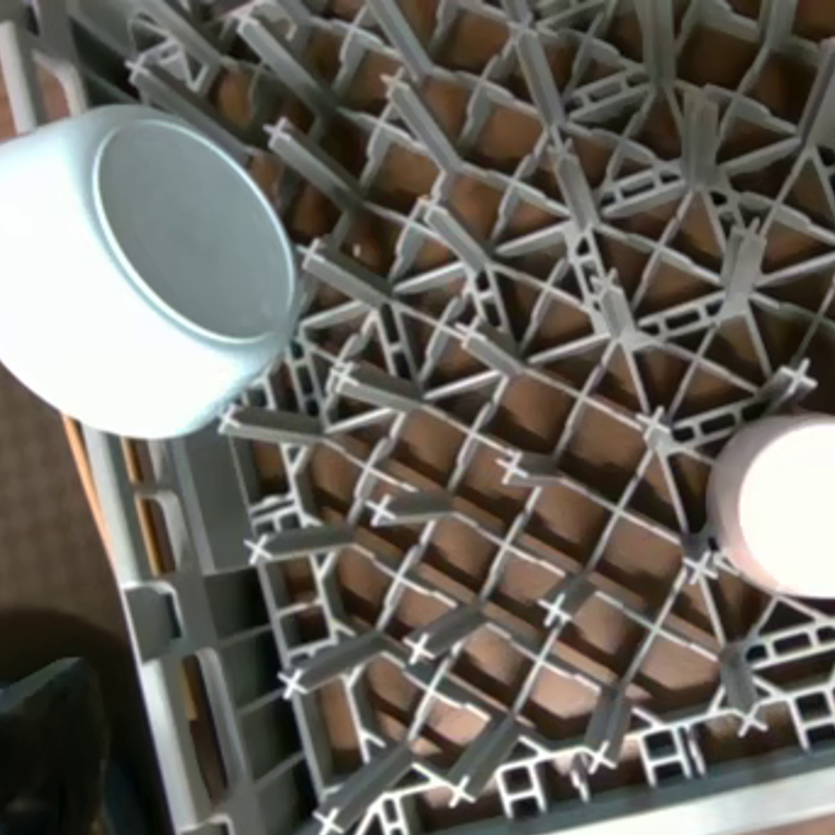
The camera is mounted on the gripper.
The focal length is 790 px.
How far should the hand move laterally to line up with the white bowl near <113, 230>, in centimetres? left: 12.4 cm
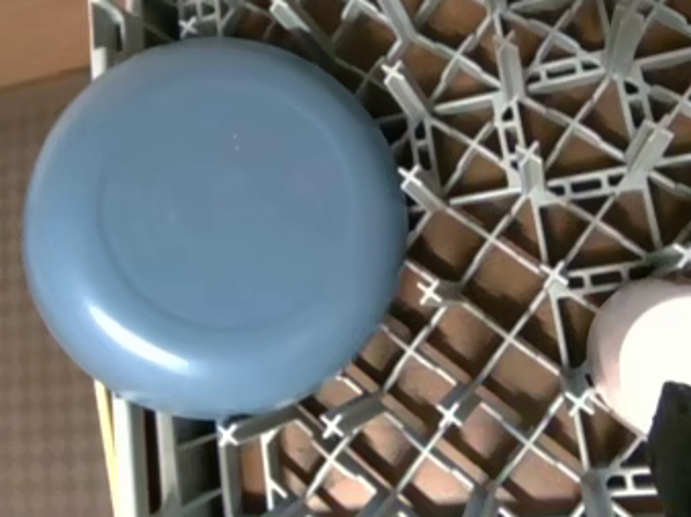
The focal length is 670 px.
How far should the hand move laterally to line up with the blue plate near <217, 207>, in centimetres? left: 4.5 cm
